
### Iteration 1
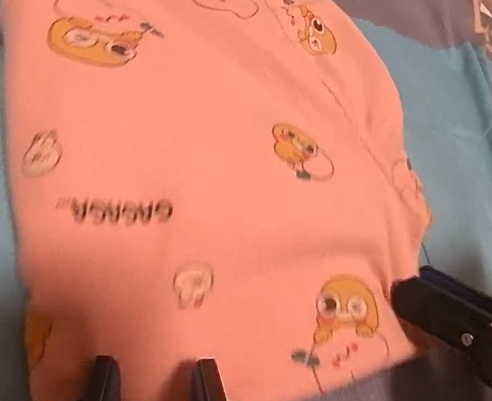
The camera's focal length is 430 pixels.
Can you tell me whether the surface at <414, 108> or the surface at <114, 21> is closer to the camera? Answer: surface at <114, 21>

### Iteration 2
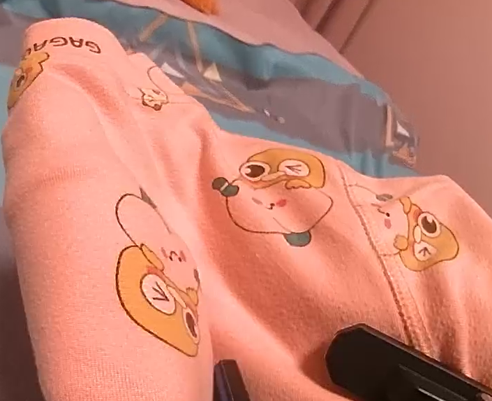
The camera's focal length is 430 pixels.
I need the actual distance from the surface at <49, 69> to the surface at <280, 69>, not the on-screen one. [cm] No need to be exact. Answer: 68

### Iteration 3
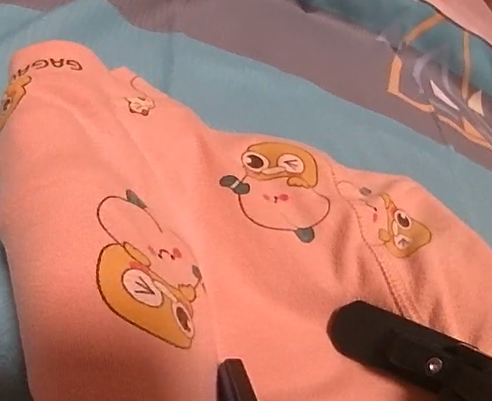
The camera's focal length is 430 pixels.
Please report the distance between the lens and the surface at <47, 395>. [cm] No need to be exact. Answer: 7
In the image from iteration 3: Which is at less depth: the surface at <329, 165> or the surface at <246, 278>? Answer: surface at <246, 278>
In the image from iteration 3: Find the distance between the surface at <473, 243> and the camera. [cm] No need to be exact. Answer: 16
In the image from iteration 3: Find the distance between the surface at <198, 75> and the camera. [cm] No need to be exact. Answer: 24
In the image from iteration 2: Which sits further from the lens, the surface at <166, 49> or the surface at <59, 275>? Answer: surface at <166, 49>
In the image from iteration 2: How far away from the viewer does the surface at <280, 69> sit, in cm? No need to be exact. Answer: 75
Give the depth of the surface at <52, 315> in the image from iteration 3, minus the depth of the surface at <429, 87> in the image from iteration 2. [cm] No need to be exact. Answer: -129
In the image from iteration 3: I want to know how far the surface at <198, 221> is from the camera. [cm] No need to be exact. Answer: 14
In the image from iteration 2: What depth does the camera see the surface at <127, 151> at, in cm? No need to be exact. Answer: 13
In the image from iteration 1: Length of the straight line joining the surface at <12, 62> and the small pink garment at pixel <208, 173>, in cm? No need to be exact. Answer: 8
